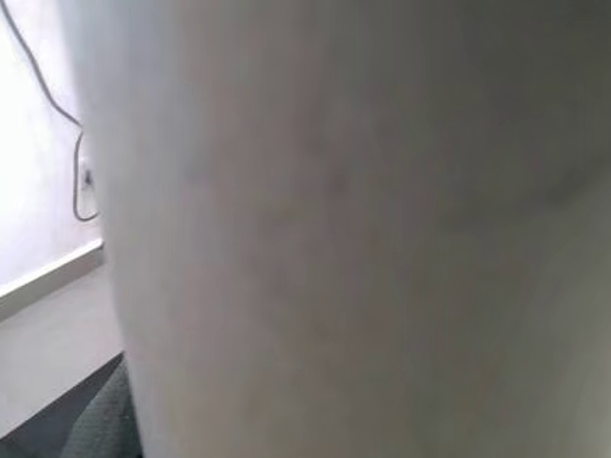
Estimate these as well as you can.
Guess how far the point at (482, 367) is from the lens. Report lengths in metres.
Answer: Roughly 0.051 metres
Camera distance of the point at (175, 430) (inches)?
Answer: Roughly 2.4 inches
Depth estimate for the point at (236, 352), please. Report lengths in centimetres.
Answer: Roughly 5.4 centimetres
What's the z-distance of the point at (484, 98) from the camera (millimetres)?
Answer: Roughly 44 millimetres
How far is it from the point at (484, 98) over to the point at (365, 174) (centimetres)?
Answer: Roughly 1.1 centimetres
